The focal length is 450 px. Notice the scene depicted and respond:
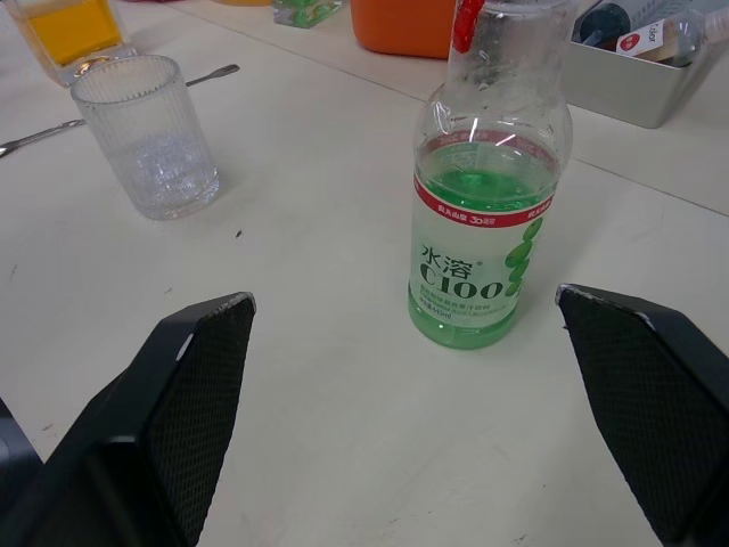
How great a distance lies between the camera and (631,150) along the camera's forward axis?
359mm

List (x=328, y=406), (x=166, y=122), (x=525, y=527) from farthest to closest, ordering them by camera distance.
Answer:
1. (x=166, y=122)
2. (x=328, y=406)
3. (x=525, y=527)

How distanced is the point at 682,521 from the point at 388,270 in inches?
8.92

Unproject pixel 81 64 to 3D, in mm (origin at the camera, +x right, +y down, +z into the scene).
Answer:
(-305, -219, 475)

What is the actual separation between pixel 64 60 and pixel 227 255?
34.1 centimetres

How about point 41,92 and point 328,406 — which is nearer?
point 328,406

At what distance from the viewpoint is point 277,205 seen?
1.106ft

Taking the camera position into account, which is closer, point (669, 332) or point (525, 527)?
point (669, 332)

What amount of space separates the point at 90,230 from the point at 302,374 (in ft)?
0.68

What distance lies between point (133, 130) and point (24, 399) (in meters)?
0.17

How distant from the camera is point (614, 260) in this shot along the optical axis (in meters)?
0.28

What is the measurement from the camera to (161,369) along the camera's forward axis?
0.06 m

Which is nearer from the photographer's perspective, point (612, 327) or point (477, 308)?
point (612, 327)

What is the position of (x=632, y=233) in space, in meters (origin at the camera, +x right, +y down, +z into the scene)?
(0.180, -0.024, 0.300)

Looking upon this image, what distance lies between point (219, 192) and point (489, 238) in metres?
0.24

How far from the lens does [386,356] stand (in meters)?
0.25

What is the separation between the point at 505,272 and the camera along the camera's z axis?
20.1cm

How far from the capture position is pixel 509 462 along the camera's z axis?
20.9 centimetres

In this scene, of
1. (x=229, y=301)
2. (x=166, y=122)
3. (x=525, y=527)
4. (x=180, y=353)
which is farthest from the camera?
(x=166, y=122)

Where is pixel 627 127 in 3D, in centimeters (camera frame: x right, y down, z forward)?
(22.3, -12.1, 38.0)

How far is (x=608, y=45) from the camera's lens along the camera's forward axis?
383 mm

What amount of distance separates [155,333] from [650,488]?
8.4cm

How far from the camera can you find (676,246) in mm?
290
